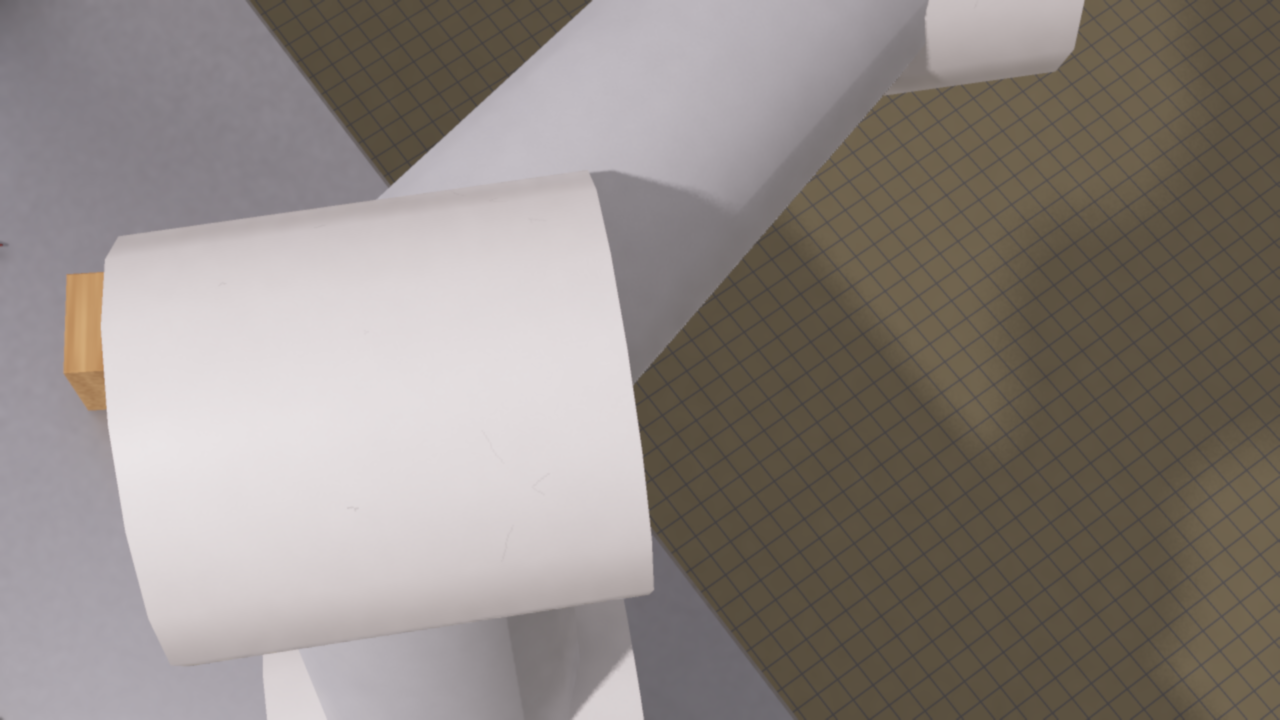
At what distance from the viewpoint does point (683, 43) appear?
0.557 metres

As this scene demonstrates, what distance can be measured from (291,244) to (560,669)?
18.3 centimetres

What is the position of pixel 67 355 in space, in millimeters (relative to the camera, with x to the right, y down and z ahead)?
(-244, -2, 887)

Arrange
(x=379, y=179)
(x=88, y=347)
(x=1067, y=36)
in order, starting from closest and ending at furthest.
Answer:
(x=1067, y=36) < (x=88, y=347) < (x=379, y=179)

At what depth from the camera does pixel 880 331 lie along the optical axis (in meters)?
1.716

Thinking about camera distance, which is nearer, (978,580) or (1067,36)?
(1067,36)

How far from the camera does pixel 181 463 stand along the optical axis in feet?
1.497

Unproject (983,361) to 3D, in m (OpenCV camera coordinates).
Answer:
(0.282, 0.001, 1.707)

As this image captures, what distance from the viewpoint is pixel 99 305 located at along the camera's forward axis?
896 mm

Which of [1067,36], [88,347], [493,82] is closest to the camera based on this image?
[1067,36]

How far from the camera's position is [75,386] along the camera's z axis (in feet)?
2.950

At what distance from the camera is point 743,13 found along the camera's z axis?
56.9 cm

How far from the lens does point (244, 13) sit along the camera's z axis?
3.300ft

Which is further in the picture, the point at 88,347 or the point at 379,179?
the point at 379,179

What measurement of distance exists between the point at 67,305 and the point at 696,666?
312mm

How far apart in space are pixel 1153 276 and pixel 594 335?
1.349m

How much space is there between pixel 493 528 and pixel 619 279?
8.0cm

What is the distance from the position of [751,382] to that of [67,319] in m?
0.873

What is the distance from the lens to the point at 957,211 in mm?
1759

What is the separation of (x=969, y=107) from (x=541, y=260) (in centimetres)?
137.5

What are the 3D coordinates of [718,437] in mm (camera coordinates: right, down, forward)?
(63, 63, 1679)

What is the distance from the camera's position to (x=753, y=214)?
564mm
